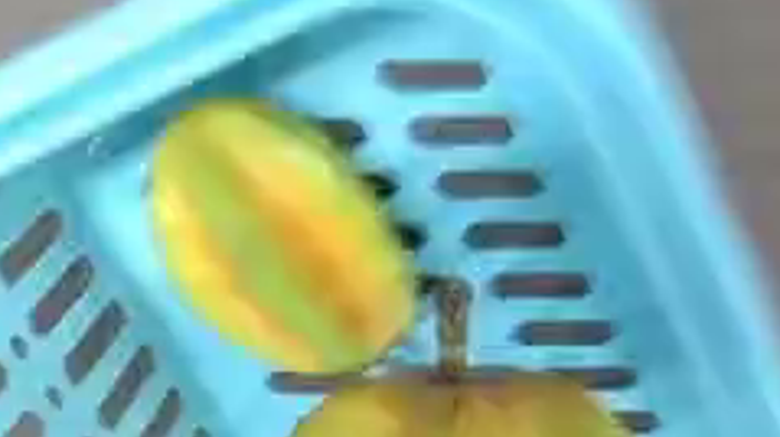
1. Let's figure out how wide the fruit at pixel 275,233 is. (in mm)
68
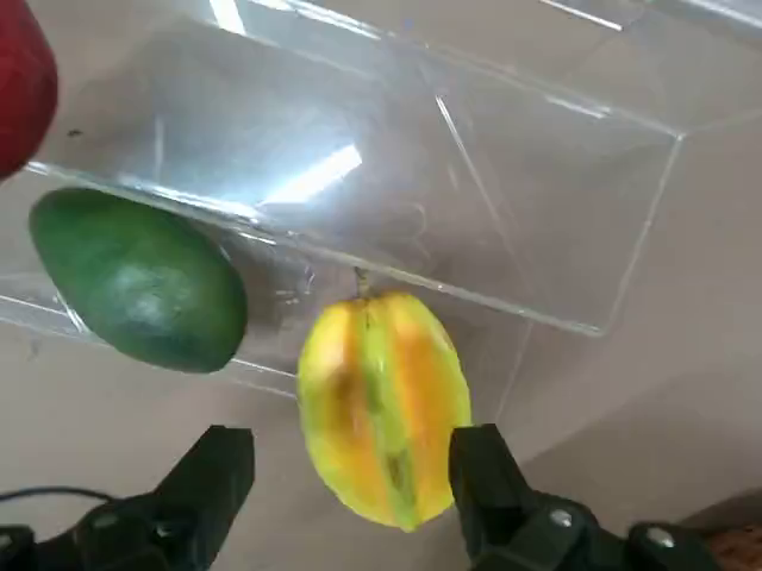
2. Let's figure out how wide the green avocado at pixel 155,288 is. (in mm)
55
